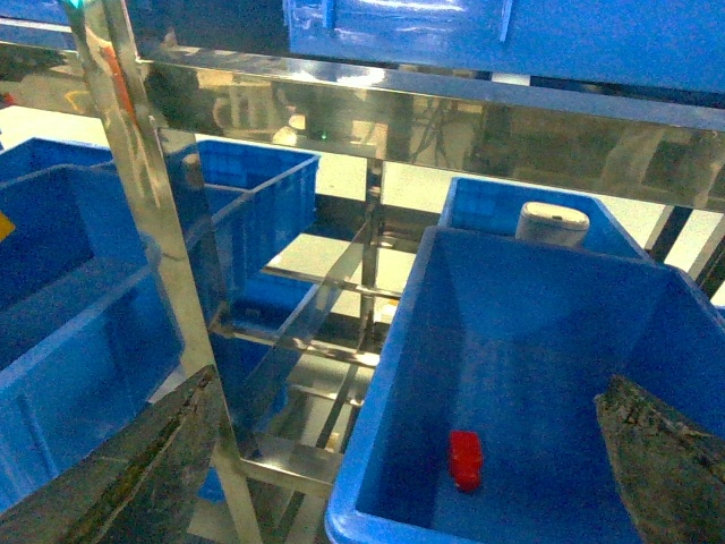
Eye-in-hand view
Estimate depth: pixel (43, 52). Give it in inches. No need to be exact. Leave out the unit.
10
Which would the camera see as farther away: pixel (42, 342) or pixel (528, 407)?
pixel (528, 407)
Measured from the camera, is pixel (708, 336) farther than pixel (53, 342)?
Yes.
